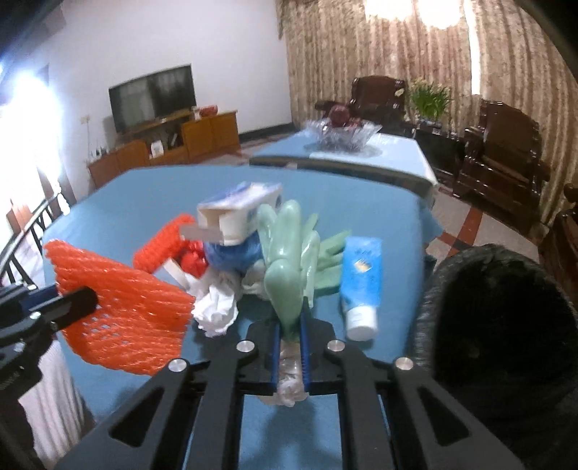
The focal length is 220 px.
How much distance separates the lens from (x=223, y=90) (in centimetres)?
259.4

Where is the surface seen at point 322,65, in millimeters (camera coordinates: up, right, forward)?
(2764, 502, 2536)

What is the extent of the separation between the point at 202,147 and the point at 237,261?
2.899 metres

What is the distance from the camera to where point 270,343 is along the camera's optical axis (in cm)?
8.4

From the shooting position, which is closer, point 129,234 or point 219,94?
point 129,234

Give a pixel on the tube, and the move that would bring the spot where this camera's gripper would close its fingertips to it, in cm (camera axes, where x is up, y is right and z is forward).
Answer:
(361,278), offset (0.3, 7.4, 9.3)

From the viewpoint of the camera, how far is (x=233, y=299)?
0.187 m

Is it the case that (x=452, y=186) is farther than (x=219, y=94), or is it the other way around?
(x=219, y=94)

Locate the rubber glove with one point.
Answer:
[285,274]

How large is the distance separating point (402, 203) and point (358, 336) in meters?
0.299

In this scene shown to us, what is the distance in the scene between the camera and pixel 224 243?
0.179 m

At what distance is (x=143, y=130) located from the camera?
6.702 ft

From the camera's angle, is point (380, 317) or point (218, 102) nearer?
point (380, 317)

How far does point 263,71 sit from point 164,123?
72.80 inches

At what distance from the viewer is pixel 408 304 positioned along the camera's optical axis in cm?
20.9

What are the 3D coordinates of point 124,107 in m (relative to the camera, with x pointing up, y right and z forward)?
(1.668, -1.991, 1.711)

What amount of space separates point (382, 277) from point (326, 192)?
23.4 centimetres

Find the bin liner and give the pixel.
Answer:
(498,307)

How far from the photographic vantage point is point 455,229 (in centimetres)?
110.5

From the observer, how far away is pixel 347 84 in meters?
2.462
